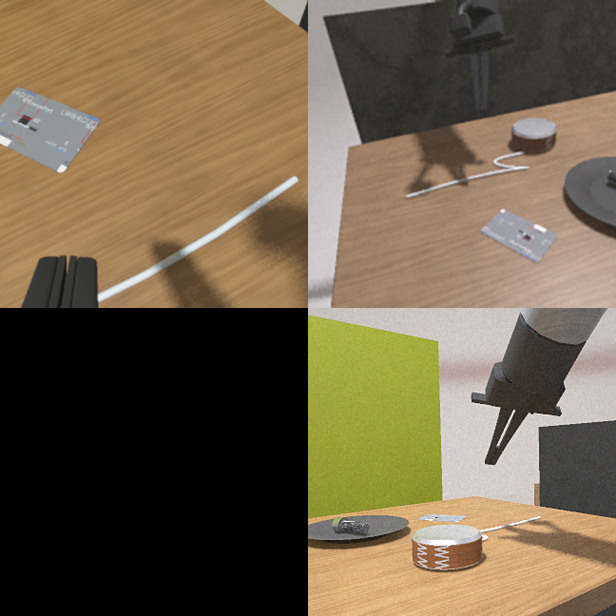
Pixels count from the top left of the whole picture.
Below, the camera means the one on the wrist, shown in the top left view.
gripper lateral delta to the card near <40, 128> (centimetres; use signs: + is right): -4.0
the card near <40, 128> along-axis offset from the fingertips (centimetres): 18.2
